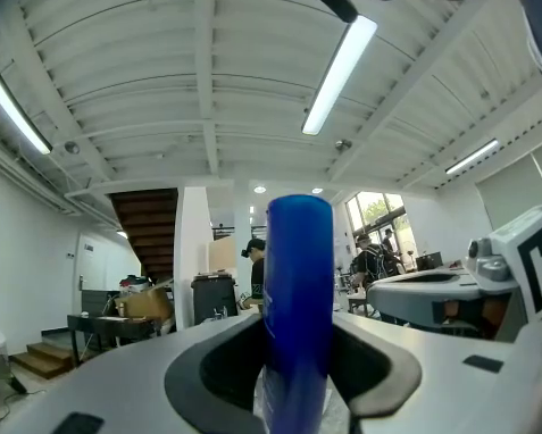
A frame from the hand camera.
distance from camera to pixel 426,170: 99.2 in
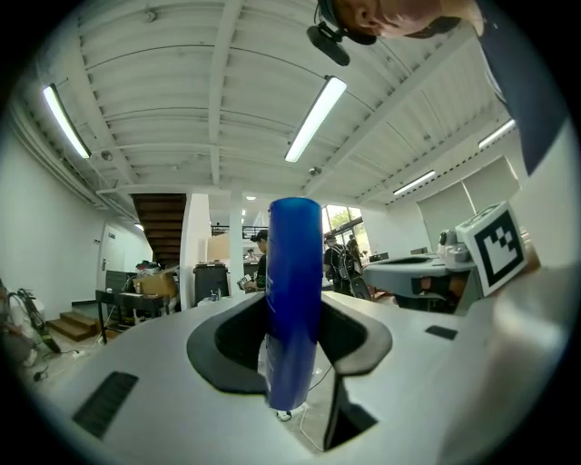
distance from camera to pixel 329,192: 133.9 in
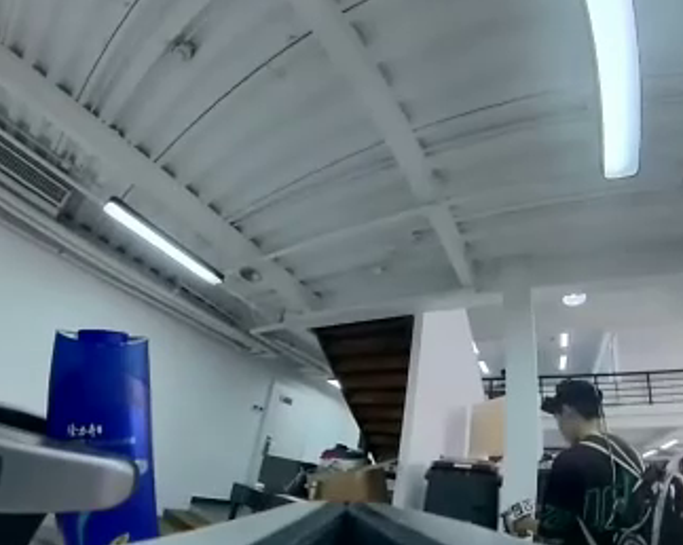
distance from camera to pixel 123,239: 123.4 in
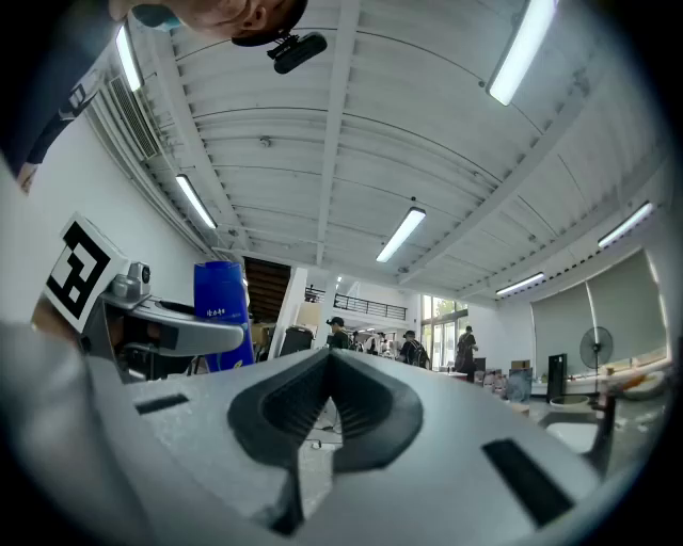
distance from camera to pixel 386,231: 94.0 in
